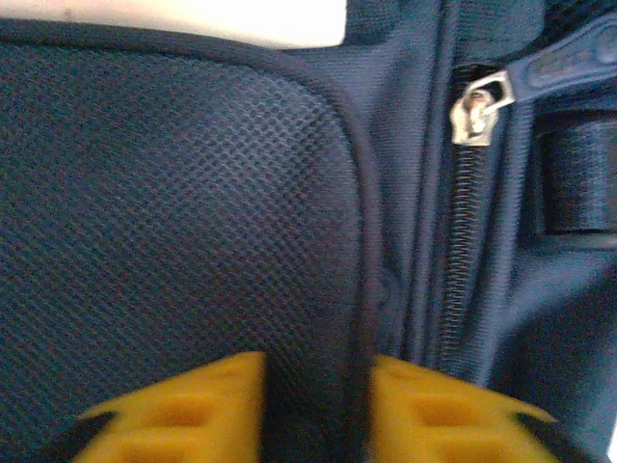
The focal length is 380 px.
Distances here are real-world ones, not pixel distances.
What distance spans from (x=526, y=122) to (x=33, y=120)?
0.123 metres

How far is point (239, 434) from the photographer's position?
0.063 m

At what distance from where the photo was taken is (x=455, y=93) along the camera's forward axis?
101mm

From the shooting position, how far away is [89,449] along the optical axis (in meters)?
0.055

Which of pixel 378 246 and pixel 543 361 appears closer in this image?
pixel 378 246

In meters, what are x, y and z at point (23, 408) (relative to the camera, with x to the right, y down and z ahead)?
(-0.066, 0.041, 0.088)

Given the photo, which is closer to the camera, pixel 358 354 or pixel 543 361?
pixel 358 354

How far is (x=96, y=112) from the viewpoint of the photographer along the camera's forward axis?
0.285 ft

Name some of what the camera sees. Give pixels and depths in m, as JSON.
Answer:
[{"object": "metal slider", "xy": [478, 111], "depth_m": 0.100}]

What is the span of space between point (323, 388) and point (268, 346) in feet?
0.054

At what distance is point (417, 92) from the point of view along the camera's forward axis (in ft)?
0.327

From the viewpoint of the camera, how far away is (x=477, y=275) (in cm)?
10.6

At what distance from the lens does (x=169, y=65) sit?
88mm

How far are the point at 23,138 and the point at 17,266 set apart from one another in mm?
29

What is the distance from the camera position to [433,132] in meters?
0.101

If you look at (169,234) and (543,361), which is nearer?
(169,234)

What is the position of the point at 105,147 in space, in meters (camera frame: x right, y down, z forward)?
(-0.046, -0.020, 0.087)

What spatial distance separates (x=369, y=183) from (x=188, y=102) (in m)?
0.046
